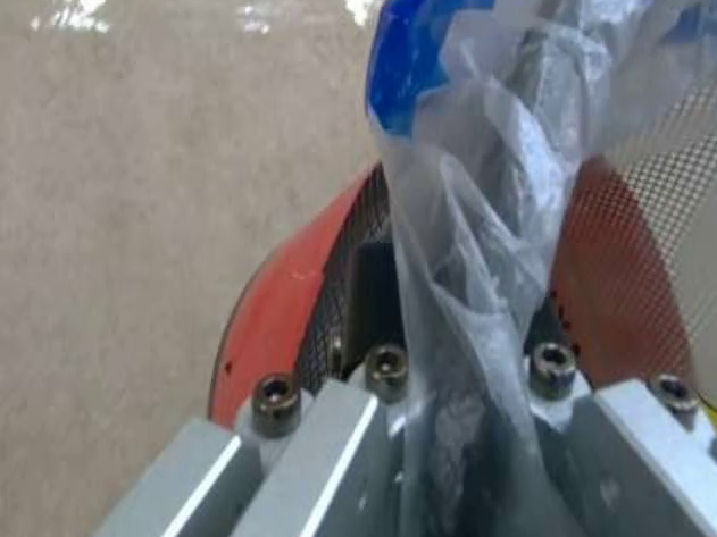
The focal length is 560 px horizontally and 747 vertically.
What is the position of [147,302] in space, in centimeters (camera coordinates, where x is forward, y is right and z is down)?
(45.6, -17.0, 2.0)

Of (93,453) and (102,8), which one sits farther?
(102,8)

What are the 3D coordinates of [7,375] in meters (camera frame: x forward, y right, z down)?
(0.423, -0.259, 0.059)

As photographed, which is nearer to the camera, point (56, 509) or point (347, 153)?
point (56, 509)

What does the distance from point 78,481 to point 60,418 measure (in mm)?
38

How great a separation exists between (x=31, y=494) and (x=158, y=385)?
10.1 cm

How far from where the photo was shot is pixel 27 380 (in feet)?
1.397

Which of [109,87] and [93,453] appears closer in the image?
[93,453]

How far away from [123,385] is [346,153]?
9.33 inches

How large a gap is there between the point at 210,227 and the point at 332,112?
13.7 centimetres

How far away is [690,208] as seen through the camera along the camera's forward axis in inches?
7.25

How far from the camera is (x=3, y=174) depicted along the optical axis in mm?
443

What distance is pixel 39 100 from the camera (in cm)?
45.7

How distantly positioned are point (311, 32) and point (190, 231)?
0.185 meters

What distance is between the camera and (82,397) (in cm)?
43.4

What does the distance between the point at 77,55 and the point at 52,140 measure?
60mm

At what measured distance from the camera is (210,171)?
484 millimetres

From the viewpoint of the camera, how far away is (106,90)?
0.472 m

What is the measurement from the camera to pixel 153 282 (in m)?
0.460

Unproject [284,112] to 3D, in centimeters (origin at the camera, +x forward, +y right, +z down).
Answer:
(50.7, -6.7, -10.7)

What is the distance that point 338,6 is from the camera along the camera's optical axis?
0.542 metres
